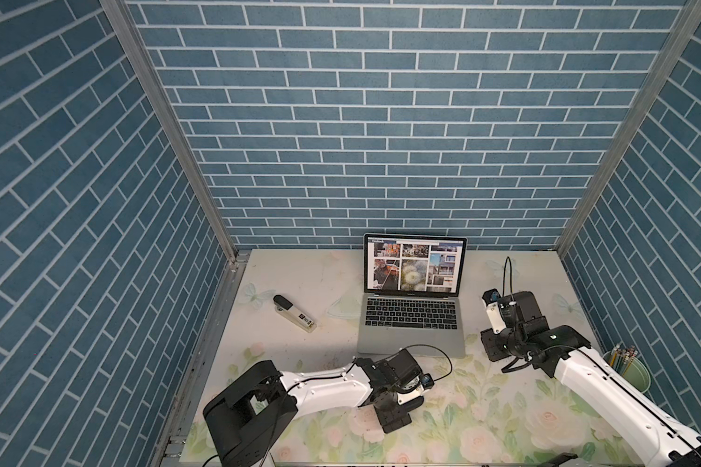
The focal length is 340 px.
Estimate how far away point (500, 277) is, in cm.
119.4
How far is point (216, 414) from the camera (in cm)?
47.1
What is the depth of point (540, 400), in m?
0.901
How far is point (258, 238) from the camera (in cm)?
122.5
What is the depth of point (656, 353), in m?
0.839
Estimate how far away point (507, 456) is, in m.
0.811
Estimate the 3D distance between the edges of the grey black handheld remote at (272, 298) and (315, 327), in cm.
15.9
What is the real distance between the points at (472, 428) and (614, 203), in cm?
74.8
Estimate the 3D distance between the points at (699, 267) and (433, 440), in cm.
69.1
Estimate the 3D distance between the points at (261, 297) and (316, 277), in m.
0.186
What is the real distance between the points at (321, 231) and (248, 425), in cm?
83.4
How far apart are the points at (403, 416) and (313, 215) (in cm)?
70.6
